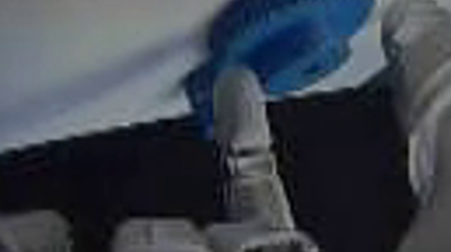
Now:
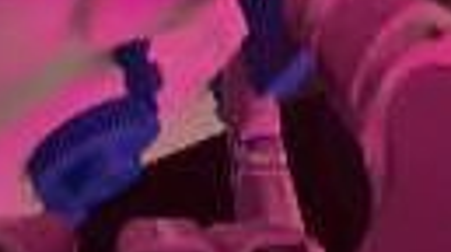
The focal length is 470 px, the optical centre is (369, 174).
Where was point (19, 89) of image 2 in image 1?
out of view
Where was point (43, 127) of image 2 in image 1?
out of view
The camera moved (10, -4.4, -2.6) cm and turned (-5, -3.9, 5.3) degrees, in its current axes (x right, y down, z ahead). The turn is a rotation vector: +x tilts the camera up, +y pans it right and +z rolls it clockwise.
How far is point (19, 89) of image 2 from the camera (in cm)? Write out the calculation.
Match in image 1: out of view, so can't triangulate
Depth ≈ 11.9 cm
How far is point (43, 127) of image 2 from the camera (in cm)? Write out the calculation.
Match in image 1: out of view, so can't triangulate
Depth ≈ 15.1 cm
